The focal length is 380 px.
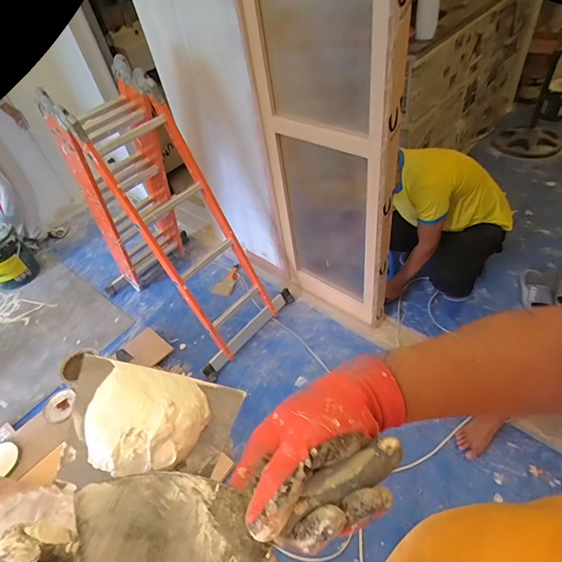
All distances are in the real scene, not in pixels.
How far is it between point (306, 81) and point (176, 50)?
500 mm

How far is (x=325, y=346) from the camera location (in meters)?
1.71

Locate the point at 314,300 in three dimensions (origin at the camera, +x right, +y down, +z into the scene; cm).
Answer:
(17.0, 10.1, 193.8)

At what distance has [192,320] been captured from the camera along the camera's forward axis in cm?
185.0

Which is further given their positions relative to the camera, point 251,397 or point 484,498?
point 251,397

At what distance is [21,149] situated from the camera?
2.17m

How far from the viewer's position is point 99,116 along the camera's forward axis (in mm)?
1378

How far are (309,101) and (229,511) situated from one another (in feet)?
4.70

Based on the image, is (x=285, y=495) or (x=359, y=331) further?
(x=359, y=331)

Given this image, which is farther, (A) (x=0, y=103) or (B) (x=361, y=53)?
(A) (x=0, y=103)

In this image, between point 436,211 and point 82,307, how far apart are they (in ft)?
5.88

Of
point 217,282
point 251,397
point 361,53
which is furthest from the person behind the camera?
point 217,282

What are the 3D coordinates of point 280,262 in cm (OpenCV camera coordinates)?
(-0.1, -9.6, 194.1)

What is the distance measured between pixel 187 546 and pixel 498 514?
0.28m

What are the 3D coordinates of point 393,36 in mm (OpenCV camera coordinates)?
(235, -511, 797)

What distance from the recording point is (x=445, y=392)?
33.5 centimetres

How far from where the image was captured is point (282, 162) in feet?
4.79

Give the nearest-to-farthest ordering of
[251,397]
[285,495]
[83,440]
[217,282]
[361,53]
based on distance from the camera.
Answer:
[285,495]
[83,440]
[361,53]
[251,397]
[217,282]

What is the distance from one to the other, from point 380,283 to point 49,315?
1.71m

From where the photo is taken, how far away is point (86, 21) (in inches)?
71.05

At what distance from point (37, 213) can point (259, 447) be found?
2607 millimetres

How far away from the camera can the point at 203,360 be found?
1.75 metres

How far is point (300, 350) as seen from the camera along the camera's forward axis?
1706 millimetres
